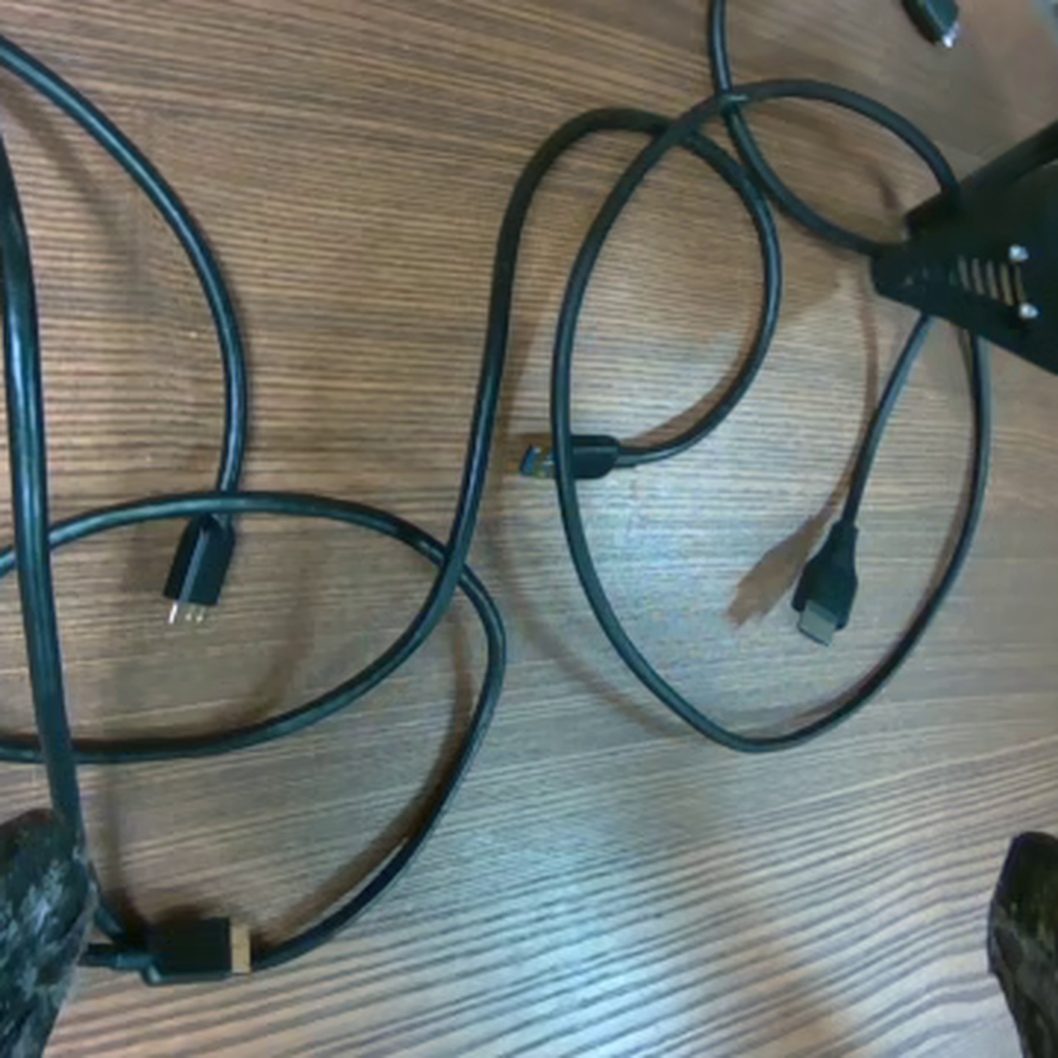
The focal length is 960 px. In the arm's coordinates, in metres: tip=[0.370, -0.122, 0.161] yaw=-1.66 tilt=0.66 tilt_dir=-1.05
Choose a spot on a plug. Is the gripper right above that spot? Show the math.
Plug: pixel (827, 586)
Spot straight below the gripper: (182, 606)
Offset right in the picture ≈ 0.235 m
Offset up in the picture ≈ -0.012 m, after correcting for the viewing angle (in raw pixels, the point is above the landing spot)
Picture right, in the arm's axes = (cos(yaw), sin(yaw)) = (cos(-1.66), sin(-1.66)) = (-0.089, -0.996)
Picture up, in the arm's axes = (-sin(yaw), cos(yaw)) = (0.996, -0.089)
Move = offset right × picture right + offset up × picture up = 0.235 × (-0.089, -0.996) + (-0.012) × (0.996, -0.089) = (-0.033, -0.233) m
Target = tip + move = (0.370, -0.122) + (-0.033, -0.233) = (0.337, -0.355) m
Length of the move = √((-0.033)² + (-0.233)²) = 0.235 m
Lined up (within 0.02 m)? 0.235 ≥ 0.02, so no
